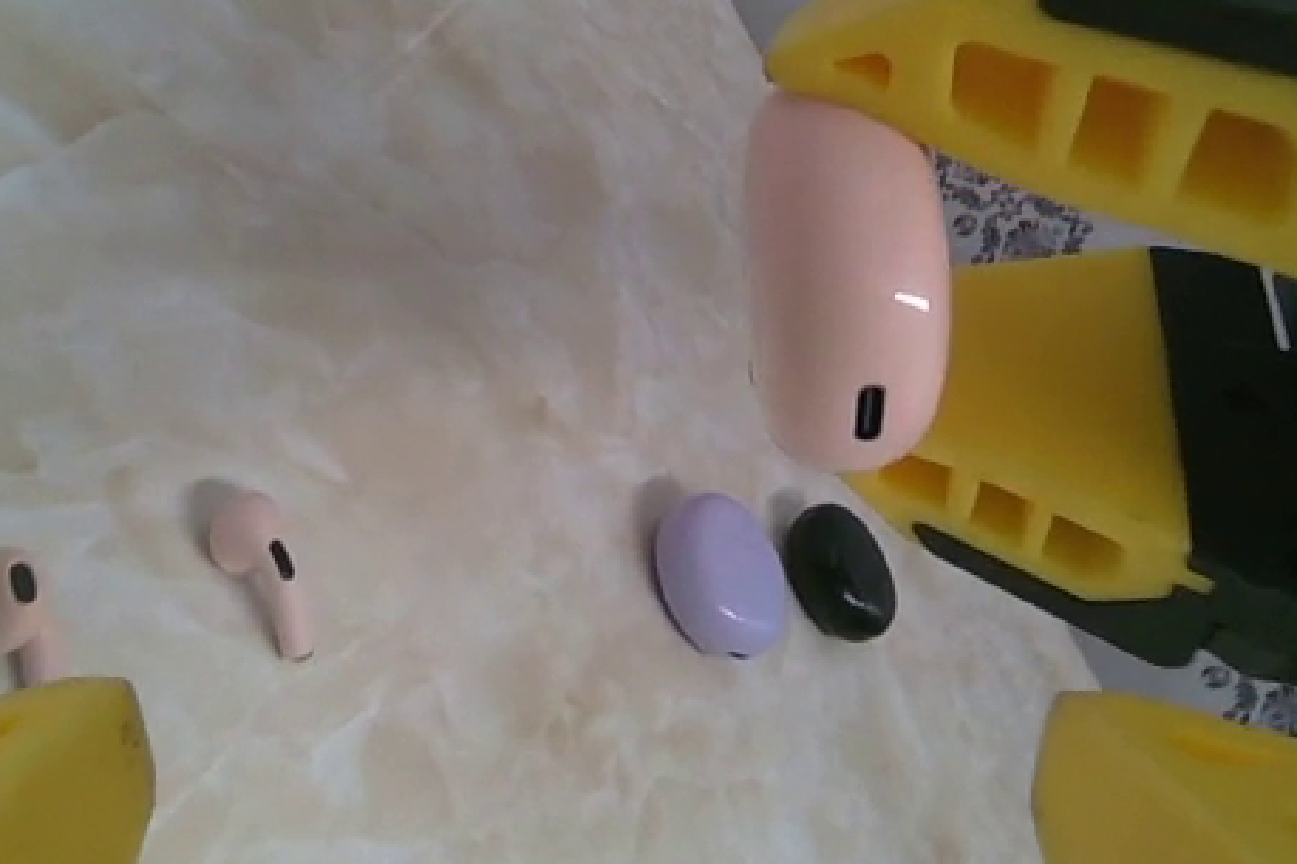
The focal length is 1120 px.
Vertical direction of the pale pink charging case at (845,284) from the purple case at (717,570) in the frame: up
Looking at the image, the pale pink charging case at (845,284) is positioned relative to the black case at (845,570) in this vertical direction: up.
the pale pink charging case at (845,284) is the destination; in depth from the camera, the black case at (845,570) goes closer
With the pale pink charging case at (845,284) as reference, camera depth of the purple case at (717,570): farther.
